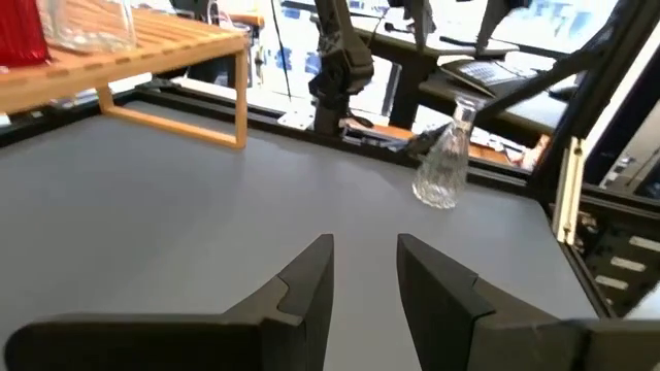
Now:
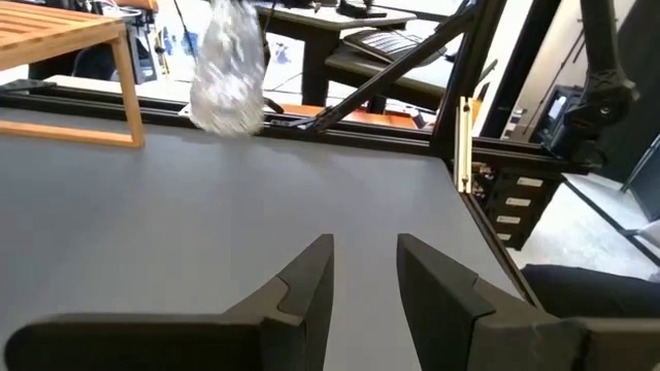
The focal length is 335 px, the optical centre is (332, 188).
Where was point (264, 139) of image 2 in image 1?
[353, 156]
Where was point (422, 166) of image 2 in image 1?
[516, 206]
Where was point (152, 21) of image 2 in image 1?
[257, 36]
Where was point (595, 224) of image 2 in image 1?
out of view
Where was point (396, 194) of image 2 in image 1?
[486, 232]
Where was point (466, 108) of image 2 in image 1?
[577, 151]
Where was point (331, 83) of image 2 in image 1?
[420, 108]
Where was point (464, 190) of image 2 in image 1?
[565, 240]
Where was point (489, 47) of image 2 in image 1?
[616, 88]
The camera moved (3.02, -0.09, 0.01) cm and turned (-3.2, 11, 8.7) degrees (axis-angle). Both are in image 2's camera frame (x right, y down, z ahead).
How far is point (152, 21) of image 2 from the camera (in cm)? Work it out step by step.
In image 1: (257, 36)
Lens distortion: small
With the camera's turn undone = (257, 36) rotated by (3.2, -11, -8.7) degrees = (156, 20)
Disparity in x = 156 - 152 = 4 px, too small to triangulate
Estimated depth ≈ 218.5 cm
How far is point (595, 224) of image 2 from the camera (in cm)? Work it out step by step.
In image 1: out of view, so can't triangulate
Estimated depth ≈ 213.9 cm
